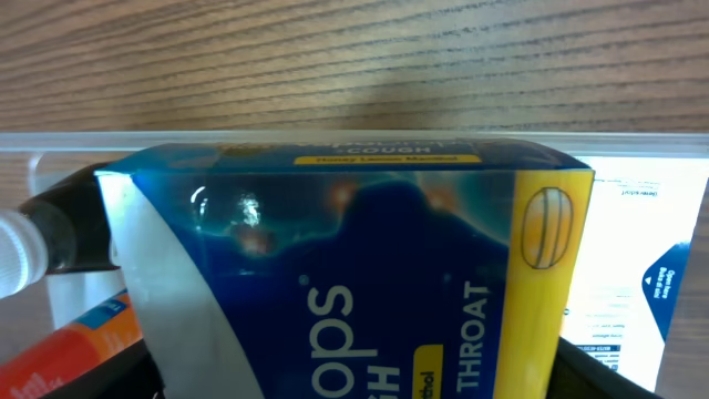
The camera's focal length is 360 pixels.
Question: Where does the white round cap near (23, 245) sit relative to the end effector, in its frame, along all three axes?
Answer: left 11.5 cm, up 0.4 cm, forward 3.4 cm

